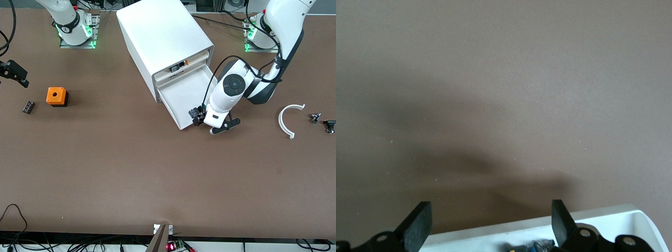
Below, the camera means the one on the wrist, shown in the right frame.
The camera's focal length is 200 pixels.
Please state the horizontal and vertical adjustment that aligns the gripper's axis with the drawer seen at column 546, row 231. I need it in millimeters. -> Right 44 mm, down 24 mm
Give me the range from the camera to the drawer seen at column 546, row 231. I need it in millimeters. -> 169 mm
